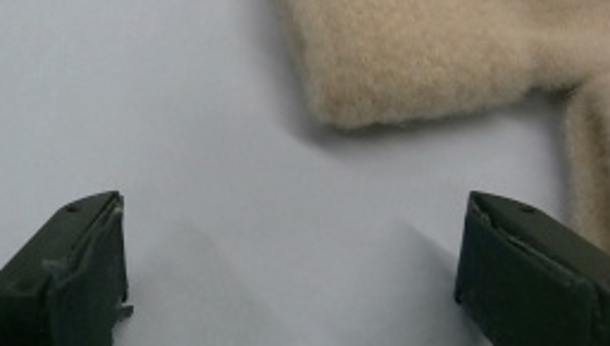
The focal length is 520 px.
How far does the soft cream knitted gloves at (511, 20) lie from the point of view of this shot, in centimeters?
13.2 centimeters

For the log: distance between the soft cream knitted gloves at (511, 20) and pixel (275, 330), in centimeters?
9.2 centimeters

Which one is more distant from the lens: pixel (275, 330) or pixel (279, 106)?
pixel (279, 106)

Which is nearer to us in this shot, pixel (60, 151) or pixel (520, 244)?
pixel (520, 244)

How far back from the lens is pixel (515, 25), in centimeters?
13.1 centimeters

